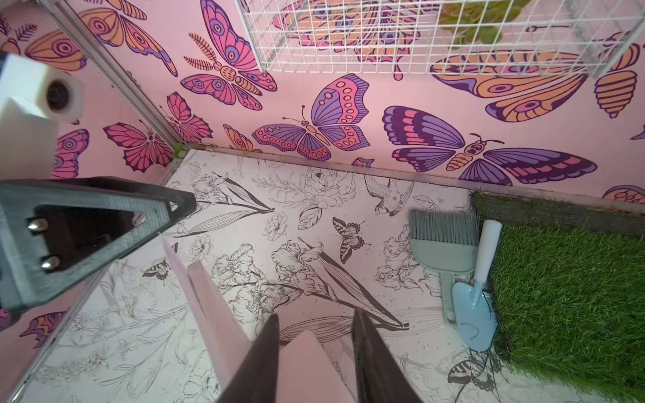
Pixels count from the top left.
I need to center on the grey-green brush seen at [443, 251]. Shift left or right? With the gripper as reference, the grey-green brush seen at [443, 251] sits to the right.
What lateral offset separates the small blue trowel seen at [475, 313] from the gripper's fingertips? To line the gripper up with the small blue trowel seen at [475, 313], it needs to move 0.251 meters to the right.
Report the distance the grey-green brush seen at [443, 251] lies ahead of the fingertips along the gripper's heading. Counting only the direction the gripper points, the grey-green brush seen at [443, 251] is ahead of the jaw tips by 0.272 meters.
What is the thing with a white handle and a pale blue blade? It is a small hand trowel.
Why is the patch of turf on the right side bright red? The turf on the right isn't red; it is green.
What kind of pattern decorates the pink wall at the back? It is covered with large butterflies and moths in purple, pink and orange.
If the gripper moves 0.3 meters in the direction it points, is it still short of the small blue trowel seen at [475, 313], or not? True or false? false
